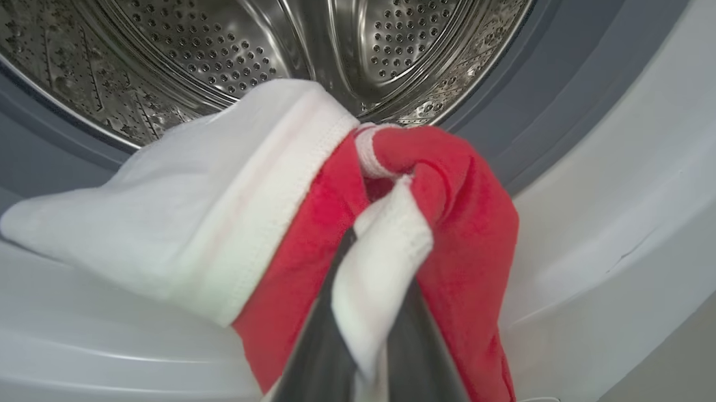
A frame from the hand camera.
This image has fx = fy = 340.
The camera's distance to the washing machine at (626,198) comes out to 6 in.
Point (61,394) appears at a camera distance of 7 in.
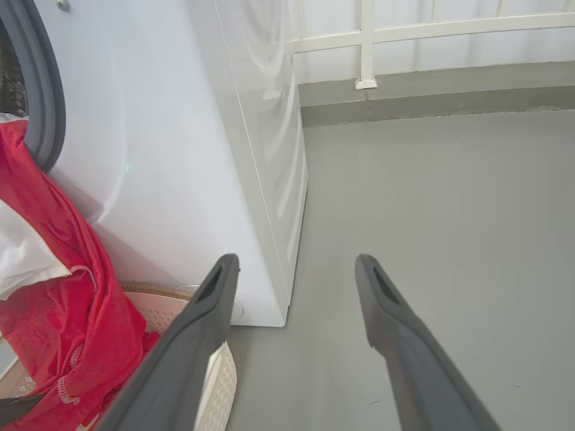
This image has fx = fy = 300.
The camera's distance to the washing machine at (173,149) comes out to 10 in.
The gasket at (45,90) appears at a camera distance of 10 in.
